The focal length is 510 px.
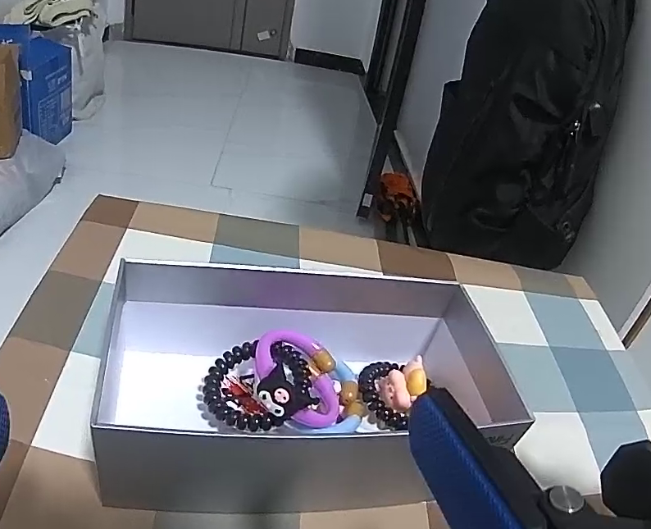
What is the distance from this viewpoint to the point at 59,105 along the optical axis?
119.2 cm

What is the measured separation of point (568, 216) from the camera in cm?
54.2

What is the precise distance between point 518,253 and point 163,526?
0.512 m

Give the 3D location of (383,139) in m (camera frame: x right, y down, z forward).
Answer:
(0.139, -0.283, 1.134)

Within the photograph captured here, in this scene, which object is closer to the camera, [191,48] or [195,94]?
[195,94]

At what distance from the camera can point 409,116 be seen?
144.2 cm

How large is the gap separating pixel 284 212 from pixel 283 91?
3.111ft

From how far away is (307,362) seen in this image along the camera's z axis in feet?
0.791

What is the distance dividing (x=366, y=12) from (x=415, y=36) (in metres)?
1.497

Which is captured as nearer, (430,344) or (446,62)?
(430,344)

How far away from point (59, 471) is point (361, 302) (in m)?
0.170

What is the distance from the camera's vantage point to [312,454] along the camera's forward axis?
0.176 metres

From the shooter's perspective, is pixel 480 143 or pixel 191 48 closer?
pixel 480 143

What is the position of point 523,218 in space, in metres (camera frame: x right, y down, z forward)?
(0.235, -0.051, 0.561)

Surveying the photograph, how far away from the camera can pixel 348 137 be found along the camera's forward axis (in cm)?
171.4

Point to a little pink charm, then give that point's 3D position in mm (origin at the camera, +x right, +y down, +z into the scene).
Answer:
(401,385), at (41, 62, 257)

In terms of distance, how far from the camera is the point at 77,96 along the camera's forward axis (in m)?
1.333

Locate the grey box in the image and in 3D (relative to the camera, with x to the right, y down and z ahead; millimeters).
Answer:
(249, 474), at (-26, 79, 178)

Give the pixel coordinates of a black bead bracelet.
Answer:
(233, 408)

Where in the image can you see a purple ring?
(294, 380)

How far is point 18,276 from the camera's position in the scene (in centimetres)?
82.5
